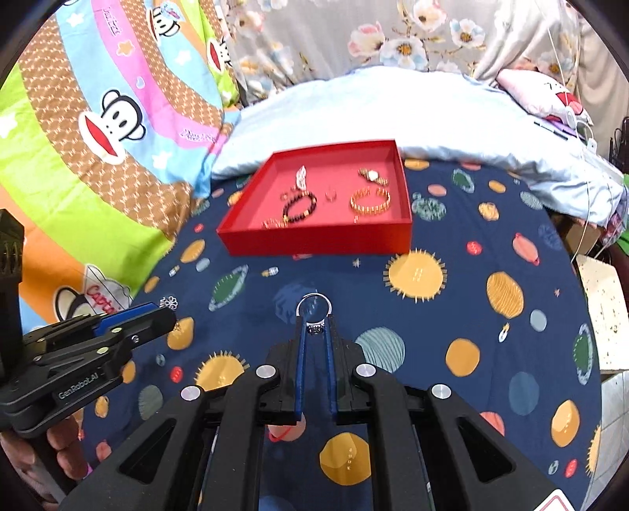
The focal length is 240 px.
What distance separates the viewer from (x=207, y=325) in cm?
26.9

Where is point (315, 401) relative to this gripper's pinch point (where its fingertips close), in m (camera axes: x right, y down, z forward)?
(-0.001, 0.084, 0.061)

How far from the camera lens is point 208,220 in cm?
42.9

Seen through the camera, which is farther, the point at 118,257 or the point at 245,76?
the point at 245,76

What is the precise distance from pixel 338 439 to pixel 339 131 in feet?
1.78

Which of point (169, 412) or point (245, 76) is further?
point (245, 76)

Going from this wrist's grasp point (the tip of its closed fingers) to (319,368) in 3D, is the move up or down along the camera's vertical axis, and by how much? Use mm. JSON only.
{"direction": "down", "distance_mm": 60}

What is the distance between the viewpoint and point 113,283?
0.31m

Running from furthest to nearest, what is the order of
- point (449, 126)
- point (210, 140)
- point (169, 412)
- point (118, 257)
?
point (210, 140), point (449, 126), point (118, 257), point (169, 412)

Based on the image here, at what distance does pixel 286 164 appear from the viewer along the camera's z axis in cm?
45.9

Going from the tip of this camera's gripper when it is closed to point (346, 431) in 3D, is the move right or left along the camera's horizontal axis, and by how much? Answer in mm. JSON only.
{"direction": "right", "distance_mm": 25}

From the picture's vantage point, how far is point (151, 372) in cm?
23.6

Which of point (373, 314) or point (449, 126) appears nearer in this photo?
point (373, 314)

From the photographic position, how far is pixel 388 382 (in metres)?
0.07

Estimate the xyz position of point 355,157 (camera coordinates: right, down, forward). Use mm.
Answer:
(75, -201, 422)

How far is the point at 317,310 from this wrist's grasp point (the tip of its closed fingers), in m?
0.12

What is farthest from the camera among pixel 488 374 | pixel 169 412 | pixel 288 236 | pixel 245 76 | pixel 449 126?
pixel 245 76

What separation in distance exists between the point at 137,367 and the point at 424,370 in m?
0.35

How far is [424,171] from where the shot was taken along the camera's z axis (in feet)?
1.23

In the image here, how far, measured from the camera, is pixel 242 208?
0.36 m

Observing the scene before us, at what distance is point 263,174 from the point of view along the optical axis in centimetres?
41.3

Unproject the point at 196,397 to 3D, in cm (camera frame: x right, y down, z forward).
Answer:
(-3.8, 4.3, 6.3)

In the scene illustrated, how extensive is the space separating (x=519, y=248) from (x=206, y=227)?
50.5 centimetres

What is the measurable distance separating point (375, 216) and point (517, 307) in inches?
8.64

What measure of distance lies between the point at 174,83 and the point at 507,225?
0.96 metres

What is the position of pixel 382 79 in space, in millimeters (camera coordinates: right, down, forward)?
(285, -791, 796)

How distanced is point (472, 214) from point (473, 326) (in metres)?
0.17
